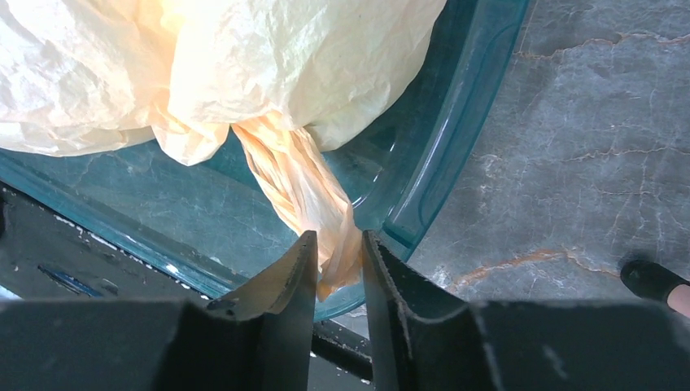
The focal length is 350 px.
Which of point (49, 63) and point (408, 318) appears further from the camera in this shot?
point (49, 63)

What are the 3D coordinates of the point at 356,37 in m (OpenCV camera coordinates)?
(0.005, -0.057, 0.126)

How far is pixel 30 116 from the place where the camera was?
169 mm

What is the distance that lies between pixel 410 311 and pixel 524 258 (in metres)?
0.180

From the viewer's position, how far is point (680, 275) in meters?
0.191

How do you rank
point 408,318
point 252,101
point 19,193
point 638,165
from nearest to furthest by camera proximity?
point 408,318 → point 252,101 → point 638,165 → point 19,193

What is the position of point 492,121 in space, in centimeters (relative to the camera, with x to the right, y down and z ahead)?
(8.7, -4.4, 20.4)

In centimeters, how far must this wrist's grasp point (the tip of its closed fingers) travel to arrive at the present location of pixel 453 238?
10.5

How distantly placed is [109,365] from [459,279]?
224 mm

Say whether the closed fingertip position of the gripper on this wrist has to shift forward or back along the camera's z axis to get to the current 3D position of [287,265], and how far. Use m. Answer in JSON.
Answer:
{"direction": "back", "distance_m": 0.047}

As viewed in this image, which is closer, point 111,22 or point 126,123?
point 111,22

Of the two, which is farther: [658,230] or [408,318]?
[658,230]

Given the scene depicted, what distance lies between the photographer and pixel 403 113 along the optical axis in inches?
8.59

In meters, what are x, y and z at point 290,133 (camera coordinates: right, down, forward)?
(-0.022, -0.027, 0.150)

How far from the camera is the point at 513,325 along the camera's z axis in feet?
0.106

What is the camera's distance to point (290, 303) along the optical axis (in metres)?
0.077

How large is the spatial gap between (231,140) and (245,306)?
0.210 m

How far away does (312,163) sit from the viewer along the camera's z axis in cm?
15.2

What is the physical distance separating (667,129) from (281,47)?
0.198m

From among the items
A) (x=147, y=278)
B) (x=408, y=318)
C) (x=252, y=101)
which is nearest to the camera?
(x=408, y=318)

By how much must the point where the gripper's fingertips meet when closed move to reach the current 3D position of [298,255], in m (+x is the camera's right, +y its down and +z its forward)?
(-0.013, 0.001, -0.038)

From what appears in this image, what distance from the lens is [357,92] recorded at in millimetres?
143

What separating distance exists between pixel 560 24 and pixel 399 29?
4.41 inches

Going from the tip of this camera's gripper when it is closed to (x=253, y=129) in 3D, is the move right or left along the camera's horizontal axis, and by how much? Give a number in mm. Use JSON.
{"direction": "left", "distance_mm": 39}

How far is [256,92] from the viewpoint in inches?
5.26

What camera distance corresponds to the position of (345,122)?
0.155m

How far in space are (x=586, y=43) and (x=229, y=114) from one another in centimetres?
18.5
